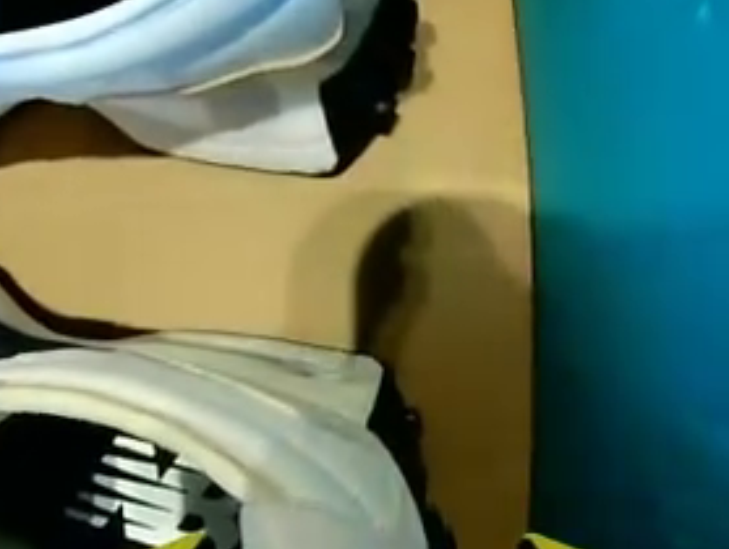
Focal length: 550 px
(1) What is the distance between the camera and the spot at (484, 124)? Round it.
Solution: Roughly 19 cm.
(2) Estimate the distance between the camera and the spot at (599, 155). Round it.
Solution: Roughly 13 cm.
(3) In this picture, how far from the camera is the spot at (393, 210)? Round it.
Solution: Roughly 18 cm.
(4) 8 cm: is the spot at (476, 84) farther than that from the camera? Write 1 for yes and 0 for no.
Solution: 1
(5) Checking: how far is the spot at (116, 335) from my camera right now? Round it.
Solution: Roughly 18 cm.
